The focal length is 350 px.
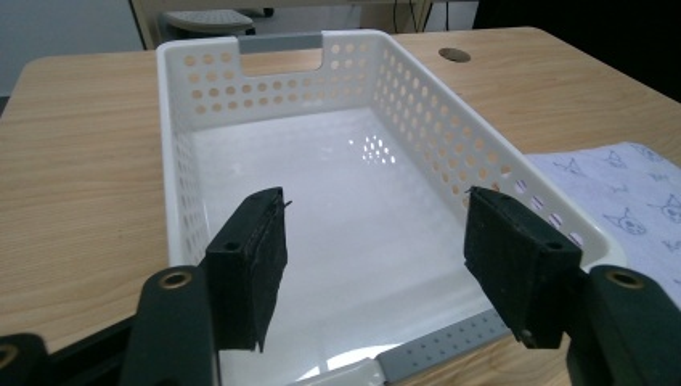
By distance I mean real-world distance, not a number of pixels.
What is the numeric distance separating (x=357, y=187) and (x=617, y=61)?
3.645 feet

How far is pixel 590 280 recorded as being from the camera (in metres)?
0.064

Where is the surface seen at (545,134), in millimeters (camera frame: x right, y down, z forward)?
(234, -67, 396)

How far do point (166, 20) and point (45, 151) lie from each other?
175.1 centimetres

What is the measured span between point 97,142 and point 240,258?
328mm

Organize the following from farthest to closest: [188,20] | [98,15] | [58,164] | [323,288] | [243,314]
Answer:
1. [188,20]
2. [98,15]
3. [58,164]
4. [323,288]
5. [243,314]

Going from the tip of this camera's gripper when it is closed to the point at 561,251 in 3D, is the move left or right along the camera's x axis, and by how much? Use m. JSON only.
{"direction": "right", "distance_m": 0.033}

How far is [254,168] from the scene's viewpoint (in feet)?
1.016

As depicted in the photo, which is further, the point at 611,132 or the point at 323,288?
the point at 611,132

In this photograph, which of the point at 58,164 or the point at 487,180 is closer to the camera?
the point at 487,180

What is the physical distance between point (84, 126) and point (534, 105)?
506mm

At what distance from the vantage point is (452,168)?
0.281m

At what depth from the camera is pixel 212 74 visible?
12.28 inches

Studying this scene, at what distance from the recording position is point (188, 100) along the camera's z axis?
0.316 metres

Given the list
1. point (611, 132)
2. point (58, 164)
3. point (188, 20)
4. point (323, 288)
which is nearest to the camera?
point (323, 288)

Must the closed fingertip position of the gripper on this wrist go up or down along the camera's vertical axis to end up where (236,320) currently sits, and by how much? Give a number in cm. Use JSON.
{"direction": "down", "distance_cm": 1.9}

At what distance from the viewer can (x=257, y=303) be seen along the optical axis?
7.4 cm

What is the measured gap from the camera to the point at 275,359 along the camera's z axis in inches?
7.86

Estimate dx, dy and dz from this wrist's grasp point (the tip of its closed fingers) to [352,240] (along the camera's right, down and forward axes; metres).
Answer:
(-0.001, 0.028, 0.150)

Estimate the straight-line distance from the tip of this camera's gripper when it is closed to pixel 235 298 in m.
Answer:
0.055

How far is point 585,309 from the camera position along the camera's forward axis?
6.5cm

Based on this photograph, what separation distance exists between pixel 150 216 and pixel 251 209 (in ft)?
0.714

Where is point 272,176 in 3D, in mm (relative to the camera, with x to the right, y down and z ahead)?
(-60, -15, 305)

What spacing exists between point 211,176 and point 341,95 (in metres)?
0.161

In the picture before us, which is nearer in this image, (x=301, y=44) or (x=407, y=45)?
(x=301, y=44)

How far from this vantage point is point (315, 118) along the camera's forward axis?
1.213 feet

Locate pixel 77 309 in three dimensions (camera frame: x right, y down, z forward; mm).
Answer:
(-161, 71, 211)
